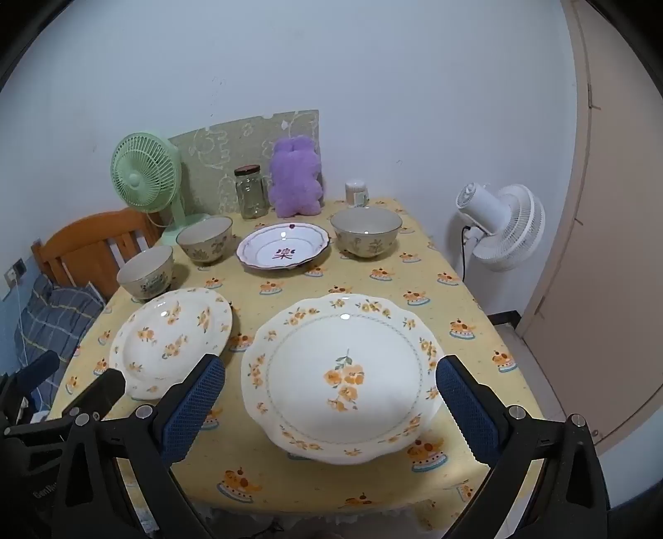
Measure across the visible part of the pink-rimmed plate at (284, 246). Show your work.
Actual size ≈ 17.6 cm
Edge pixels: (237, 248), (329, 243)
Size in pixels = √((329 - 237)² + (248 - 243)²) = 92 px
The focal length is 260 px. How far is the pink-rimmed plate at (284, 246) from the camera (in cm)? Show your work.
Depth = focal length · actual size / size in pixels = 260 · 17.6 / 92 = 49.7 cm
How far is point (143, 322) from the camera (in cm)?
32.2
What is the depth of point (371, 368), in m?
0.274
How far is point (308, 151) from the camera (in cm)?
60.3
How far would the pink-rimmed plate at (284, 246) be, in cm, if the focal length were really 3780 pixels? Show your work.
Depth = focal length · actual size / size in pixels = 3780 · 17.6 / 92 = 723.1 cm
